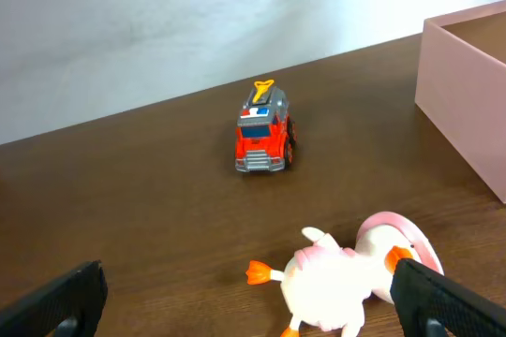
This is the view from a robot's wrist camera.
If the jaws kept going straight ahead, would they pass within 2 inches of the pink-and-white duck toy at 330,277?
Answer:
Nope.
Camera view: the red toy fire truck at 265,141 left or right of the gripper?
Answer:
Right.
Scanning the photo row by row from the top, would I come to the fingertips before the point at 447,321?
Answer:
Yep.
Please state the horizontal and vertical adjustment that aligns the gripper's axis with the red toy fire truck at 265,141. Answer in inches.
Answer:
Right 0.6 inches, down 1.8 inches.
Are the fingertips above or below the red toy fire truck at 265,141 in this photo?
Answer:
Below.
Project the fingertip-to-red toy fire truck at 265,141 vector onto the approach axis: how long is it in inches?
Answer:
9.3 inches.
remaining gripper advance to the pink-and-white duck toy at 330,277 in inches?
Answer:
2.8 inches.
